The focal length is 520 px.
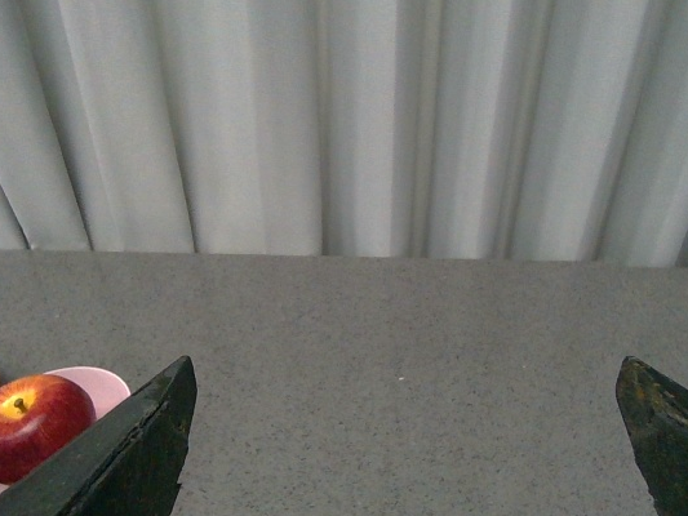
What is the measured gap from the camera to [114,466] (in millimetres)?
72

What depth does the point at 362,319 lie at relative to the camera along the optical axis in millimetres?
584

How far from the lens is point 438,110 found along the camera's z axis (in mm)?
639

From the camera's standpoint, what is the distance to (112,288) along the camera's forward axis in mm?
642

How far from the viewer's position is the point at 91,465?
0.231ft

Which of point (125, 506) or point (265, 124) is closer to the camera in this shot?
point (125, 506)

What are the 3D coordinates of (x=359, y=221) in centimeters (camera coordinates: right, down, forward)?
(2.1, -5.0, 69.2)

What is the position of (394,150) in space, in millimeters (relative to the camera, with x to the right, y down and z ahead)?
(61, -131, 624)

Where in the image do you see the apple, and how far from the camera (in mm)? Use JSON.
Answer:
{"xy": [29, 426], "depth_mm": 353}

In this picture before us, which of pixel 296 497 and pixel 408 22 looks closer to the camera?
pixel 296 497

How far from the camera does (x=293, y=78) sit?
22.92 inches

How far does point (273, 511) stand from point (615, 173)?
1.873 ft

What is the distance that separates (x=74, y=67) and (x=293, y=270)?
34.0 cm

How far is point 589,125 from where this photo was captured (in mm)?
607

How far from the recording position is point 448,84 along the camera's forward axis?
0.616 m

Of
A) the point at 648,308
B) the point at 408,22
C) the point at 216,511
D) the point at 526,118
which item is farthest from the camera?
the point at 526,118

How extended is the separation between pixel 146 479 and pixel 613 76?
63.8 centimetres

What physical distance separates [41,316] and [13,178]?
0.182 meters
